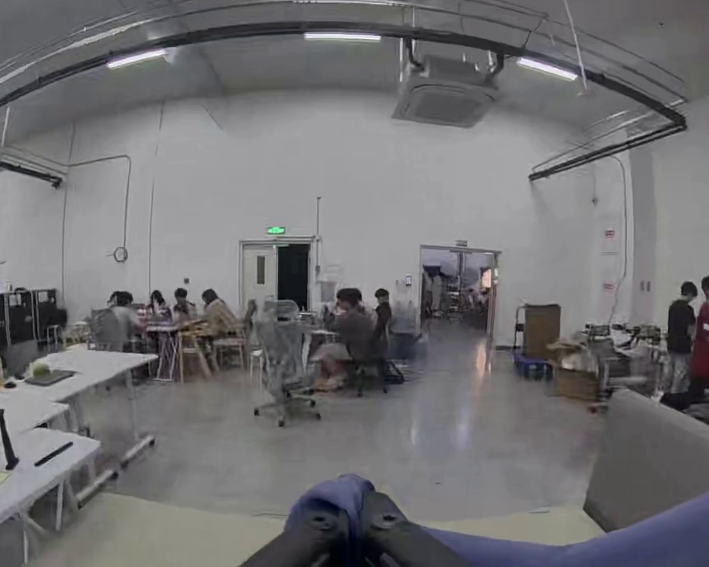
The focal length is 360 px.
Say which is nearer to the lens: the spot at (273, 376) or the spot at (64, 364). The spot at (64, 364) is closer.
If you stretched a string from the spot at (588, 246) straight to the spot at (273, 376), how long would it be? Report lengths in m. Roughly 7.45 m in a straight line.
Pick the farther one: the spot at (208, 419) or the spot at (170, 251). The spot at (170, 251) is more distant.
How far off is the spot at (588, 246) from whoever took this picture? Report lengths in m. The depth is 7.08 m.
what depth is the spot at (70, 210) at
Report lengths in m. 6.34 m, roughly.
